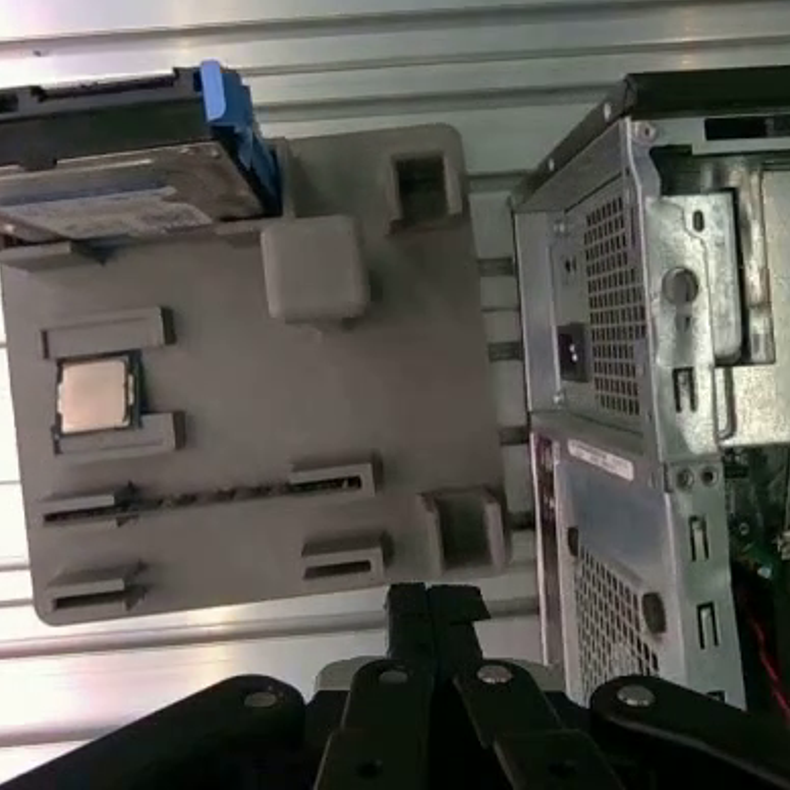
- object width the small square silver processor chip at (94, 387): 34mm.
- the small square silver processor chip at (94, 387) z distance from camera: 357mm.
